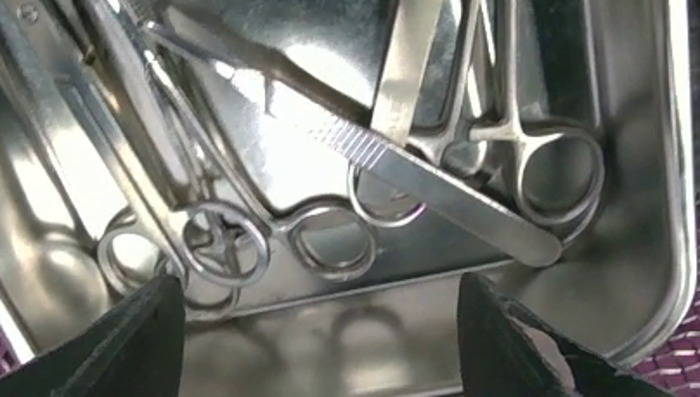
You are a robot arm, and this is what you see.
how far away is the point at (49, 212) from the camera in this shot
Answer in mm. No need to be exact. Roughly 208 millimetres from the viewpoint.
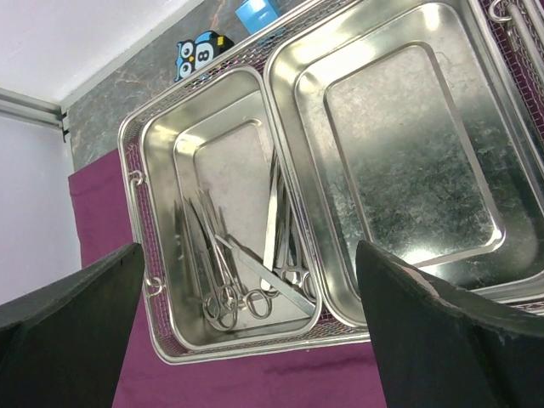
how far away is the point at (62, 110) from the camera in this shot
Answer in mm. No need to be exact. Roughly 585 millimetres from the viewpoint.
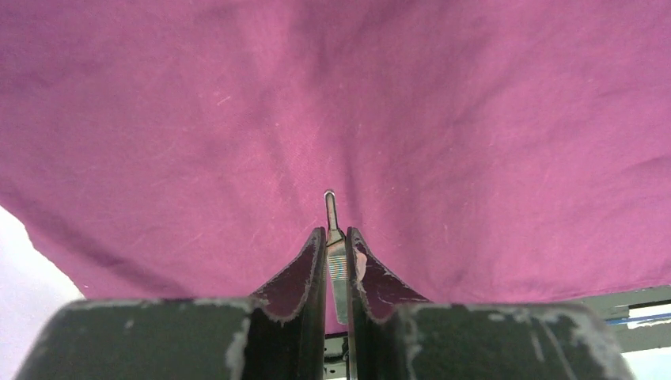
how far away is the point at (399, 287) from the camera in this shot
Answer in mm. No need to be exact. Roughly 83 millimetres from the viewpoint.
